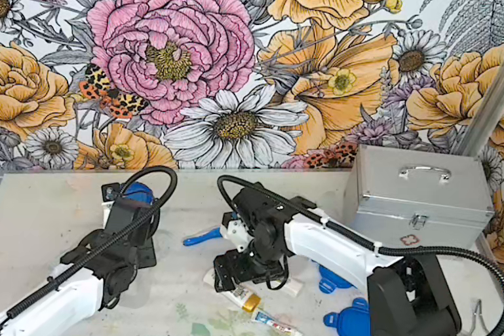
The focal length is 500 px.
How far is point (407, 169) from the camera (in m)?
1.007
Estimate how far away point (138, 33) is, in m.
0.993
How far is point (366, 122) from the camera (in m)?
1.164
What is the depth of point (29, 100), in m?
1.117
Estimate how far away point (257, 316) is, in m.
0.976
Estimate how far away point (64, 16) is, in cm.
96.6
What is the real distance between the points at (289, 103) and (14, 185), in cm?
68.6
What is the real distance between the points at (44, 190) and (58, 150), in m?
0.103
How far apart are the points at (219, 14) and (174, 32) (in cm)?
9.6
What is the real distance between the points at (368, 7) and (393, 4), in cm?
4.7
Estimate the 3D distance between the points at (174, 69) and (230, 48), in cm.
12.7
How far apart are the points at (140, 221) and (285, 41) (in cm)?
53.8
